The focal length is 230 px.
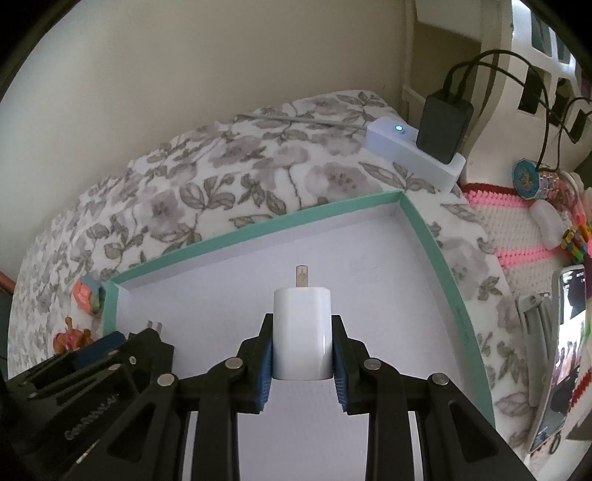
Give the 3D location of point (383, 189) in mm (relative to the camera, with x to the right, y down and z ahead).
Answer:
(82, -71, 207)

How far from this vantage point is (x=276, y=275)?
17.9cm

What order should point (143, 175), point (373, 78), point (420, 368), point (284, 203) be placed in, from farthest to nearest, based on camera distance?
point (373, 78), point (143, 175), point (284, 203), point (420, 368)

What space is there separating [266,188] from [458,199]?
20.5 centimetres

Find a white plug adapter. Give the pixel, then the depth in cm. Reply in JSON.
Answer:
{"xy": [302, 333], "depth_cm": 9.4}

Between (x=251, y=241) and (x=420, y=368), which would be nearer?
(x=420, y=368)

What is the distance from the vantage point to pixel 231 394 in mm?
62

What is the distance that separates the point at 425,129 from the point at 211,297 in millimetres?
248

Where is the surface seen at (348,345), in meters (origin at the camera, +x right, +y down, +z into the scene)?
(0.020, 0.035, 0.088)

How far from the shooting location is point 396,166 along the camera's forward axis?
0.221m

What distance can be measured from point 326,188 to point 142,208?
231mm

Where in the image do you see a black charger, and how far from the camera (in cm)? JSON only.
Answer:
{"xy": [442, 124], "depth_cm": 14.7}

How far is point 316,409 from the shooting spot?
13.1 cm

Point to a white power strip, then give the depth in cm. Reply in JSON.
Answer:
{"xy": [411, 148], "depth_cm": 19.5}

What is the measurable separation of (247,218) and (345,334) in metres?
0.156

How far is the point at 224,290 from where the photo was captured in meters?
0.180

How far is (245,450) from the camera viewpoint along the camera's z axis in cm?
12.0

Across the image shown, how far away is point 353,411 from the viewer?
0.063 meters

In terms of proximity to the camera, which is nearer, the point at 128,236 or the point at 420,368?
the point at 420,368

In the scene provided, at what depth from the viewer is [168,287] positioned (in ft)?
0.618

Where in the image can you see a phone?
(562, 355)
